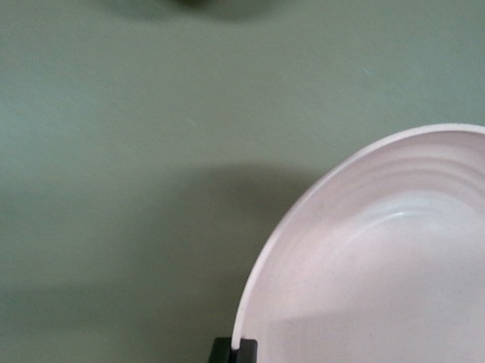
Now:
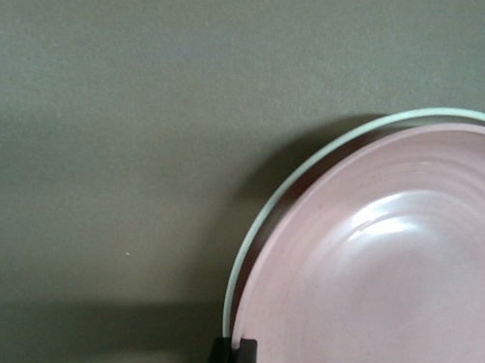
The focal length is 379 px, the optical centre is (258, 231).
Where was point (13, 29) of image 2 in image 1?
[303, 109]
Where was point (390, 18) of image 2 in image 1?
[483, 82]
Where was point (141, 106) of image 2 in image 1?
[358, 140]
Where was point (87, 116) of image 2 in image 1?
[333, 147]
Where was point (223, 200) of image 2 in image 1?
hidden
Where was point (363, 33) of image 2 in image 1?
[470, 91]
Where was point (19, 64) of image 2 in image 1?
[305, 125]
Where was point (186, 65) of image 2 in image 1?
[380, 118]
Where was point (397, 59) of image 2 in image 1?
out of view
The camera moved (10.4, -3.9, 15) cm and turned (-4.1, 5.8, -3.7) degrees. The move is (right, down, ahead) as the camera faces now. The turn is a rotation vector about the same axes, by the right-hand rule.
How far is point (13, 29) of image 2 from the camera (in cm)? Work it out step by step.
In image 1: (303, 109)
Lens distortion: small
Without the rotation = (303, 109) rotated by (4.1, -5.8, 3.7) degrees = (274, 81)
Disparity in x = 274 − 13 = 261 px
Pixels from centre = 274 − 258 = 16 px
Depth = (focal length × move right − pixels from centre × move ahead) ÷ disparity = (379 × 10.4 − 16 × 15) ÷ 261 = (3941.6 − 240) ÷ 261 = 3701.6 ÷ 261 = 14.2 cm
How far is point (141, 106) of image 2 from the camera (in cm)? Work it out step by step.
In image 1: (358, 140)
Lens distortion: small
Without the rotation = (358, 140) rotated by (4.1, -5.8, 3.7) degrees = (326, 119)
Disparity in x = 326 − 141 = 185 px
Pixels from centre = 326 − 258 = 68 px
Depth = (focal length × move right − pixels from centre × move ahead) ÷ disparity = (379 × 10.4 − 68 × 15) ÷ 185 = (3941.6 − 1020) ÷ 185 = 2921.6 ÷ 185 = 15.8 cm
